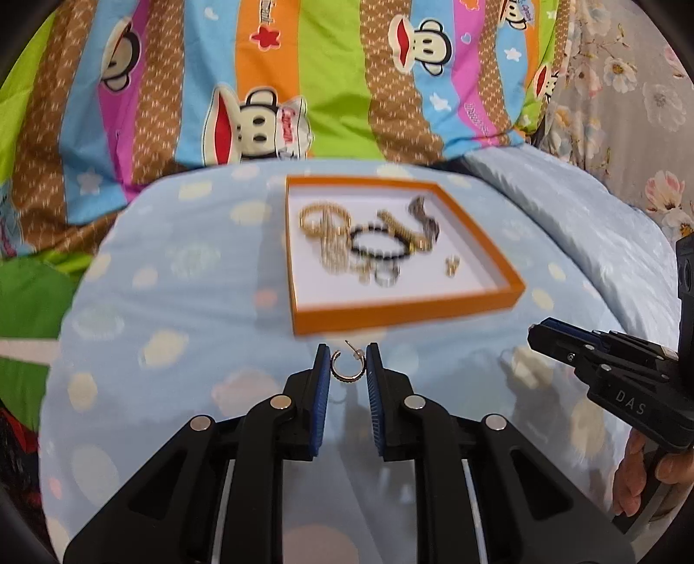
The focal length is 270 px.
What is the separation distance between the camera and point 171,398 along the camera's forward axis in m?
0.137

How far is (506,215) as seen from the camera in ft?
1.249

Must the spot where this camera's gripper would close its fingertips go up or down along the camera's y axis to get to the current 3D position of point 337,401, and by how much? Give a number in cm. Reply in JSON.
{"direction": "down", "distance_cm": 4.1}

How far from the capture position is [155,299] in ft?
0.616

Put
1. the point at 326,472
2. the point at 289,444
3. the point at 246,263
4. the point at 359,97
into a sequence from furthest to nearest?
the point at 359,97 > the point at 246,263 > the point at 326,472 > the point at 289,444

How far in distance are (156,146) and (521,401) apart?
25.22 inches

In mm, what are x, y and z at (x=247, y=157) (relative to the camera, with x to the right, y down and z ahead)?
(-181, -227, 424)

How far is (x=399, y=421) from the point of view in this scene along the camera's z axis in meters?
0.074

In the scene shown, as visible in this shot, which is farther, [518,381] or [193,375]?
[518,381]

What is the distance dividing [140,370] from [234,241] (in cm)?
15.3

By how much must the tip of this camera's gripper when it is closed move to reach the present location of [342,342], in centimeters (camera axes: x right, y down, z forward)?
(-0.3, 0.9, 5.7)

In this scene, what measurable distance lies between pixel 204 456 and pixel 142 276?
22.4cm

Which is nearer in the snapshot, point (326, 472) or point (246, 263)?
point (326, 472)

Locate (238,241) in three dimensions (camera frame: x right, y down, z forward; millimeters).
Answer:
(-108, -40, 250)

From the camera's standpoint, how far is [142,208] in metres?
0.279

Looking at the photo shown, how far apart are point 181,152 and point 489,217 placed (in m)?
0.546

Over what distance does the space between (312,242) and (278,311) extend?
3.50 inches

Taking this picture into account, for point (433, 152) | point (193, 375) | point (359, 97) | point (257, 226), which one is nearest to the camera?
point (193, 375)

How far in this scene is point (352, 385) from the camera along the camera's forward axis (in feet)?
0.544

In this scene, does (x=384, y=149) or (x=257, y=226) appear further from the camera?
(x=384, y=149)

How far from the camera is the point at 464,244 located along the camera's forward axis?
0.969ft

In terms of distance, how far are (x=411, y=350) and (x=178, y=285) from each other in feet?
0.665

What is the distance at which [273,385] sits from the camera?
0.520ft

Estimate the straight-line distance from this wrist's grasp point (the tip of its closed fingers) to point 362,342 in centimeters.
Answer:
6.0

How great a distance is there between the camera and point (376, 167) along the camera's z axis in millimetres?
424

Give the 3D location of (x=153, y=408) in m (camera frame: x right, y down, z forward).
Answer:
(-0.129, 0.084, 0.128)

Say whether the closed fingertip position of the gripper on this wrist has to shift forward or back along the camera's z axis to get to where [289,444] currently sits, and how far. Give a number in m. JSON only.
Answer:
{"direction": "back", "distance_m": 0.065}
